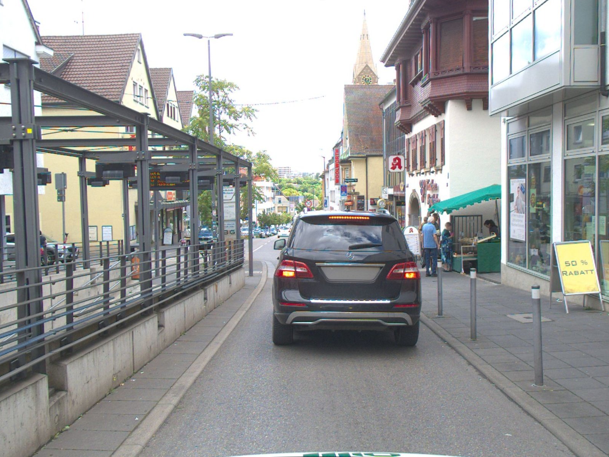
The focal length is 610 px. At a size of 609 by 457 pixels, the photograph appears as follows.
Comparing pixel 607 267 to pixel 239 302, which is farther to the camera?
pixel 239 302

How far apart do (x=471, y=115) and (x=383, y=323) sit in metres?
15.3

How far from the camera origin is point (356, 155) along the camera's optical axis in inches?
2224

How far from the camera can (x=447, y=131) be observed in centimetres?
2155

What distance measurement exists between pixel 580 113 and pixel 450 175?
10186mm

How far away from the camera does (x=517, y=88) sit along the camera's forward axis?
12311 mm

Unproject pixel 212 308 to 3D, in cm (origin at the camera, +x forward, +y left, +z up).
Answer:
(1087, 163, -134)

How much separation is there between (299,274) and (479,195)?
41.2 feet

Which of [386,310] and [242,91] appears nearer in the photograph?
[386,310]

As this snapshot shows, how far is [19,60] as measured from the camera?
429 cm

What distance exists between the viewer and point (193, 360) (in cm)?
716

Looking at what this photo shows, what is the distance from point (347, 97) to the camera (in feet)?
197

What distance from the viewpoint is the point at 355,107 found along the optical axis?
5956 centimetres

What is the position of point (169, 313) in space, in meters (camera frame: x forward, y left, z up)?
(7.77, 1.70, -1.02)

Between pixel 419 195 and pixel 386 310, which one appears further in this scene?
pixel 419 195

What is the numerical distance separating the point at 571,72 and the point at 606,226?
2.53 metres

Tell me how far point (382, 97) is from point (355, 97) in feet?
8.76

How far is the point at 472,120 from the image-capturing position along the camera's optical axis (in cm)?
2103

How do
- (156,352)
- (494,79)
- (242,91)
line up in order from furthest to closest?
1. (242,91)
2. (494,79)
3. (156,352)

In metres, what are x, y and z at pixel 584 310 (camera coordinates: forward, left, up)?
(10.23, -4.70, -1.32)

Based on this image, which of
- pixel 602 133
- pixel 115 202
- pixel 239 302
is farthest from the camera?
pixel 115 202

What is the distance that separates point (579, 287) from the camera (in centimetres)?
1021

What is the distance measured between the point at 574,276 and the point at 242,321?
18.4 feet
